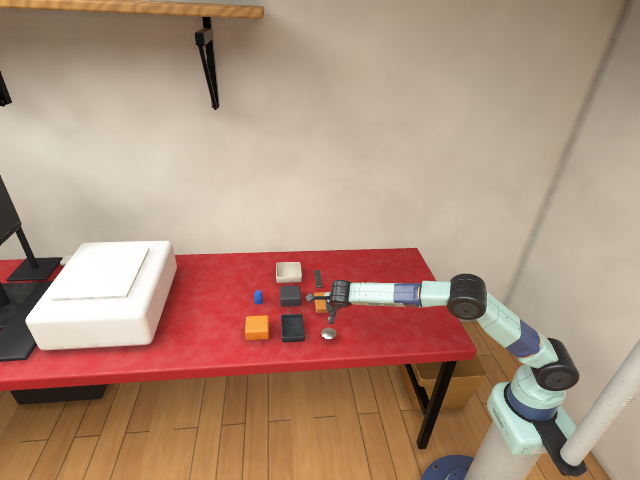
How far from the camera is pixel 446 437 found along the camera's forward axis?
196.8cm

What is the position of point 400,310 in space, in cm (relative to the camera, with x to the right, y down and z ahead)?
(35.2, 30.9, 165.5)

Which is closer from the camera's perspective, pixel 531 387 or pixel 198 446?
pixel 531 387

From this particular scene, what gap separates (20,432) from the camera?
6.214ft

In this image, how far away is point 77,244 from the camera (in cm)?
201.2

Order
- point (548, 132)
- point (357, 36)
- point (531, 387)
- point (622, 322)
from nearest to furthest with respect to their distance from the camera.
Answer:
point (531, 387) → point (357, 36) → point (622, 322) → point (548, 132)

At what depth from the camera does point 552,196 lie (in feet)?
7.09

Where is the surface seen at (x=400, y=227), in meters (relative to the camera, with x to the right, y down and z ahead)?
(0.466, -0.072, 2.190)

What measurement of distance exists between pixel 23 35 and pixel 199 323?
1.33 metres

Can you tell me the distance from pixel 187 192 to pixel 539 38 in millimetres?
1813

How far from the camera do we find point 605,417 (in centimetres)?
95.4

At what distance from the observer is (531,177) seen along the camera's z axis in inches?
83.01

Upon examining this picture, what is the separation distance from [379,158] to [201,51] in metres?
0.98

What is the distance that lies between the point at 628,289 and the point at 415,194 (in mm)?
1058

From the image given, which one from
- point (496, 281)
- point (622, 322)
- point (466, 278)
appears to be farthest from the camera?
point (496, 281)

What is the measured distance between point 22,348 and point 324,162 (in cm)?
146.2

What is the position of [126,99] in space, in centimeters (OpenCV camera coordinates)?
(-84.9, -61.6, 165.8)

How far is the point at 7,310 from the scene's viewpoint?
1.53m

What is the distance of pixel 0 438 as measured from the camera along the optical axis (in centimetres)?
186.5

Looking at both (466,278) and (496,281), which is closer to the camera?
(466,278)

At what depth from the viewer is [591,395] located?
1.93 metres

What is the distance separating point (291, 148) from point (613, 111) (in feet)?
4.98

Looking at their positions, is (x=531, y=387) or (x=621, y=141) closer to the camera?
(x=531, y=387)
